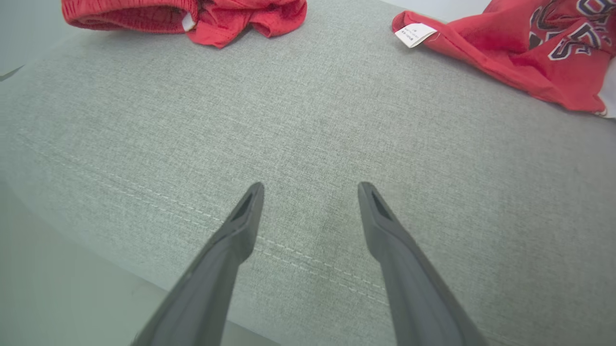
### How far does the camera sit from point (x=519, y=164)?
Approx. 18.1 cm.

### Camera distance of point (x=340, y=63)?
Approx. 21.9 cm.

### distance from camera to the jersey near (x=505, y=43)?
Approx. 24.0 cm.

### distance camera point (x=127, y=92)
Approx. 18.3 cm.

